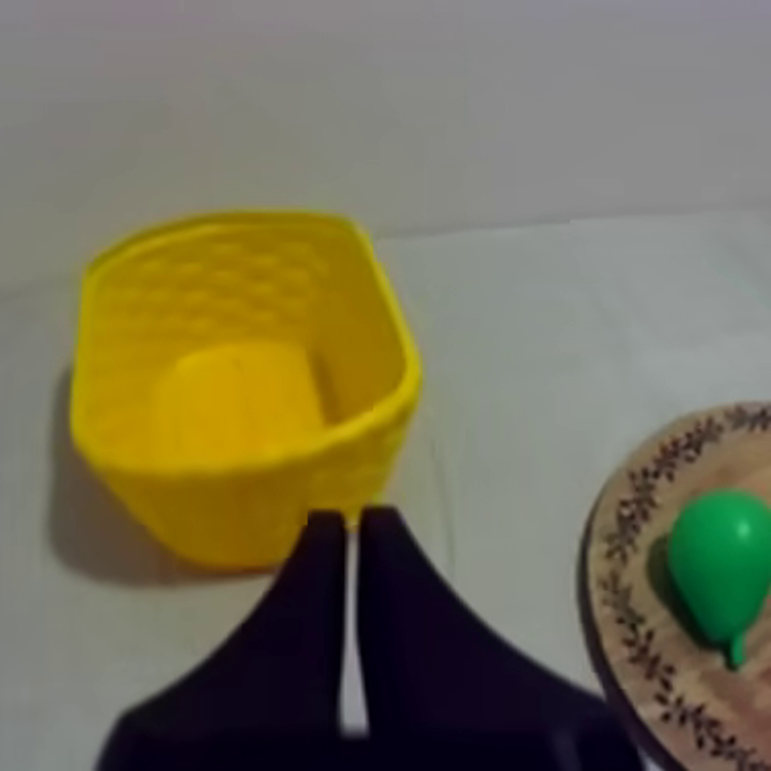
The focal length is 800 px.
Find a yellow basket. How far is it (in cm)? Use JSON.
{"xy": [247, 374], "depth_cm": 59.0}
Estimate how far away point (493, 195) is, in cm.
73.1
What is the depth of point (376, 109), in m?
0.659
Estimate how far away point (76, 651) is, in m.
0.432
